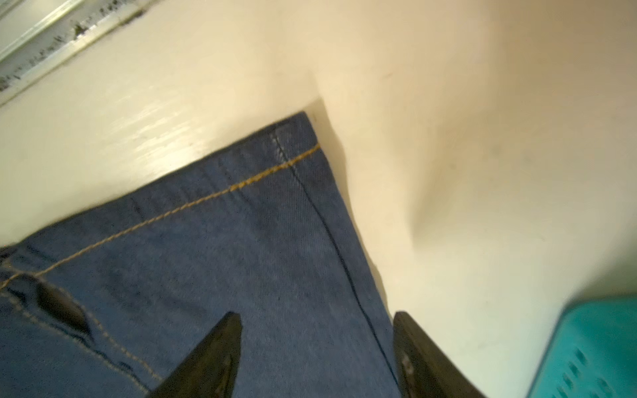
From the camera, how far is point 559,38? 82 mm
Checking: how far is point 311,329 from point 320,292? 30 mm
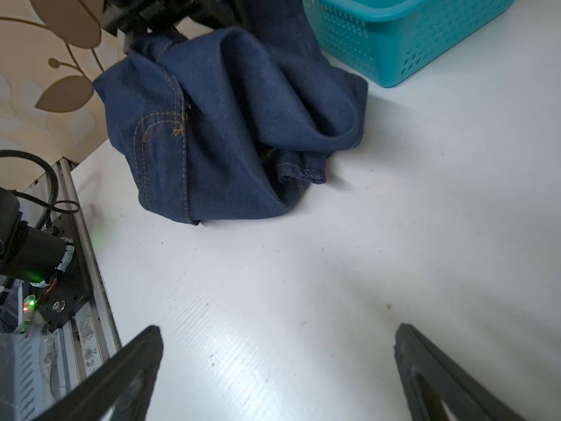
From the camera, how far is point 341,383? 184 mm
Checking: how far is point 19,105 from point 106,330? 491 mm
